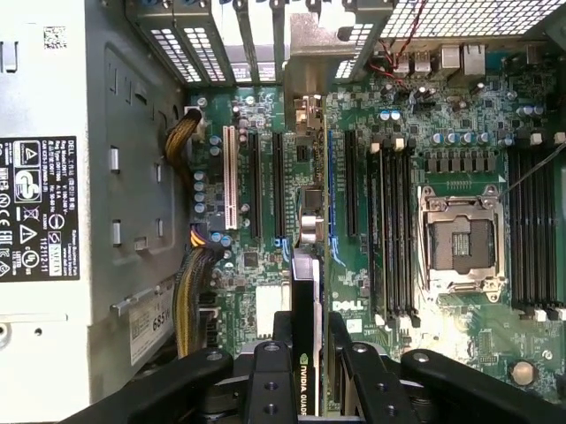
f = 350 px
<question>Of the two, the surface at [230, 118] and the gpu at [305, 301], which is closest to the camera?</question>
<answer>The gpu at [305, 301] is nearer the lens.</answer>
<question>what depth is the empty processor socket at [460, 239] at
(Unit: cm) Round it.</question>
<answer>That's 30 cm.</answer>
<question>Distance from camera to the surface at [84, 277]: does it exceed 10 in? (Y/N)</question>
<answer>N</answer>
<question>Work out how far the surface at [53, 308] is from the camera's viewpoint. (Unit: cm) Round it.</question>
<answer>16 cm from the camera.</answer>
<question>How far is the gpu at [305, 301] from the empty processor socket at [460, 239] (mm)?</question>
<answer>~211 mm</answer>
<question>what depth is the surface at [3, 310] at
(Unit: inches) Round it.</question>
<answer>Estimated at 6 in.</answer>
